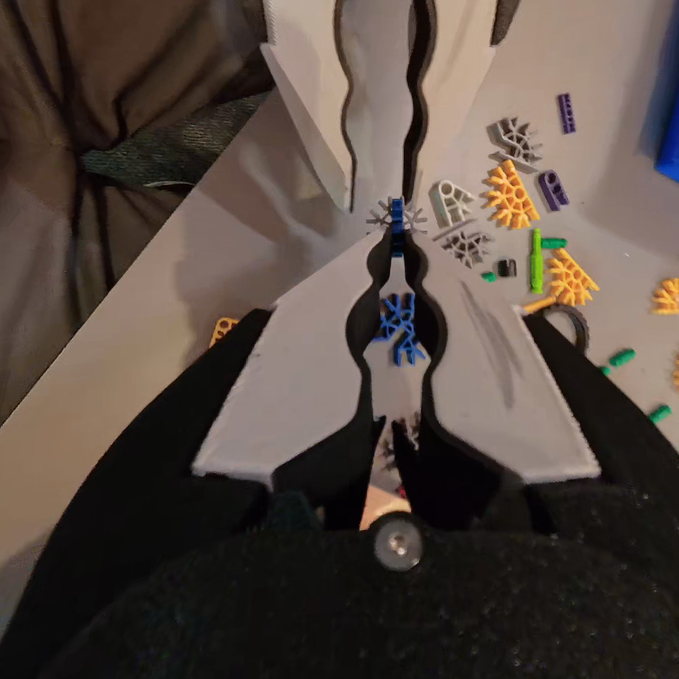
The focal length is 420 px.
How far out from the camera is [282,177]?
0.190m

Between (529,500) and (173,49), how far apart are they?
1.057 ft

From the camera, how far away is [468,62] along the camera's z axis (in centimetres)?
11.5

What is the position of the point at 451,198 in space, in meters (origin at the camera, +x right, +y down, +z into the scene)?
(0.059, -0.074, 0.202)

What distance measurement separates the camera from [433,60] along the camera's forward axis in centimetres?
11.4

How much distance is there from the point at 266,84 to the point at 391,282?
20.8 centimetres

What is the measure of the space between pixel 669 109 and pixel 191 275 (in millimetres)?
304

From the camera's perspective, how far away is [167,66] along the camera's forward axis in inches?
10.59

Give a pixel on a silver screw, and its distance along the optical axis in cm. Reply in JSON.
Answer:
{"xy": [397, 544], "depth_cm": 5.6}

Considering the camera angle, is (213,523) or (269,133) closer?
(213,523)

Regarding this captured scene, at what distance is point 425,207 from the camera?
20.5cm

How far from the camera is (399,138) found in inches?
7.71

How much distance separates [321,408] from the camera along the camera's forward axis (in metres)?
0.077

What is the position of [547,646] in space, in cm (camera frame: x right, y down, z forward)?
(2.2, 3.1, 4.6)

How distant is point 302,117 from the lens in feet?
0.419

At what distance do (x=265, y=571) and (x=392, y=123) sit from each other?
0.196m
